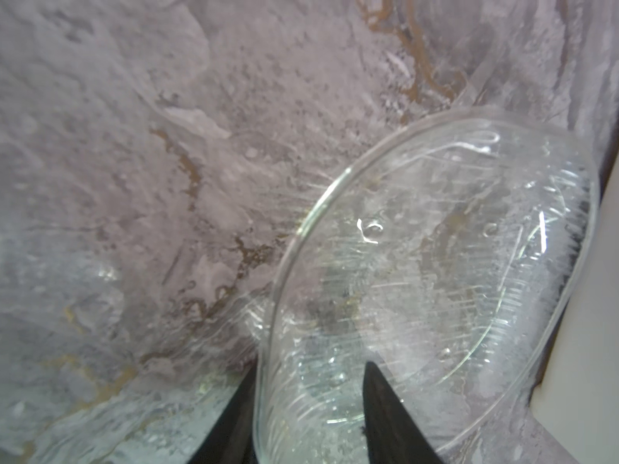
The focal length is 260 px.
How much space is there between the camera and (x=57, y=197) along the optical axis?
59mm

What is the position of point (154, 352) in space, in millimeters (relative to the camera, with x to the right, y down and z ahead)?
(-47, 34, 80)

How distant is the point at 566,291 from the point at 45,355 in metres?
0.247

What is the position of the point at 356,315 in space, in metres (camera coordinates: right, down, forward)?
(0.019, 0.032, 0.106)

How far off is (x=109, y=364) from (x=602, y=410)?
10.21 inches

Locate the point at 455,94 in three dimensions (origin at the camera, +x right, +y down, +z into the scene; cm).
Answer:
(4.9, -4.3, 8.5)

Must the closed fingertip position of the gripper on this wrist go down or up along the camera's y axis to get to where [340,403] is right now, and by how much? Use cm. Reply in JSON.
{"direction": "down", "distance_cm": 2.4}

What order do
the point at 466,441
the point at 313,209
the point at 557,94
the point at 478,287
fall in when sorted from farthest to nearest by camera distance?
1. the point at 466,441
2. the point at 478,287
3. the point at 557,94
4. the point at 313,209

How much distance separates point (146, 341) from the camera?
78mm

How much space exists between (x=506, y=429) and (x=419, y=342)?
17.7 centimetres

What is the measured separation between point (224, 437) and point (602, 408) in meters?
0.228

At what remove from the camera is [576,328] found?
160 mm

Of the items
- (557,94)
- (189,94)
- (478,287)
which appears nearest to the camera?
(189,94)

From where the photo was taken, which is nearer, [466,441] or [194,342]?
[194,342]

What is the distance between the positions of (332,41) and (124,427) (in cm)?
12.5

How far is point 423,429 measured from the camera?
16.2 centimetres

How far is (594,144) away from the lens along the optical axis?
0.122m

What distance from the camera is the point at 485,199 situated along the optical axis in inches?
4.26

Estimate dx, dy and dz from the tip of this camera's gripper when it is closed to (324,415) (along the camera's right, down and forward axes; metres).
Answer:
(0.005, 0.028, 0.025)

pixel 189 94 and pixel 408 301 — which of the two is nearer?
pixel 189 94

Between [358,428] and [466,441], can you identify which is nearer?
[358,428]

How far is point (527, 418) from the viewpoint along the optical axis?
227mm

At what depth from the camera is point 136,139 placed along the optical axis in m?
0.060

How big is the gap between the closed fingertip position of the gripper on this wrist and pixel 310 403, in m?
0.027

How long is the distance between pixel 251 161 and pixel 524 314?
0.183 metres

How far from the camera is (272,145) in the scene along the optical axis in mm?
71

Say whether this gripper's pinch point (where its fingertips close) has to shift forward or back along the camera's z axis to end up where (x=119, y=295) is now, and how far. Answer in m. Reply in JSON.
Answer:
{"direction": "back", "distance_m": 0.024}
